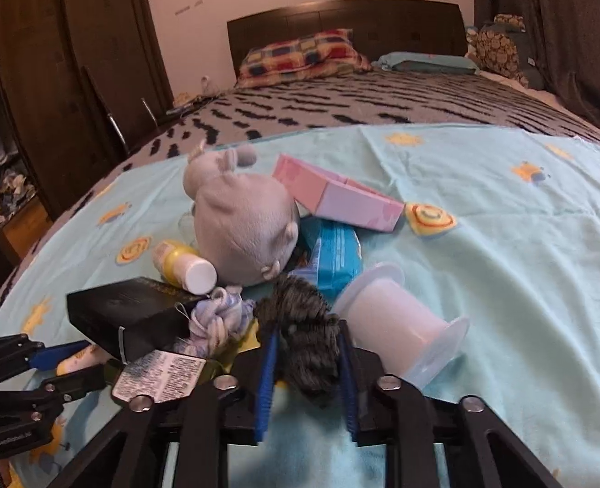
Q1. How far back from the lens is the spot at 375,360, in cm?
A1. 8.6 cm

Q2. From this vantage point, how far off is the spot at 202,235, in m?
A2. 0.180 m

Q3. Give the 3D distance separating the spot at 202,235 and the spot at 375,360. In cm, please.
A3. 13.8 cm

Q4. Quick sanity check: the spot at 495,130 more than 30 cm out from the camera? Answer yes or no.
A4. yes

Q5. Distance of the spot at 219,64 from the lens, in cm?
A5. 153.7 cm

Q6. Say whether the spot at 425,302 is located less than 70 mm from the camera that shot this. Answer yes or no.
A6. no

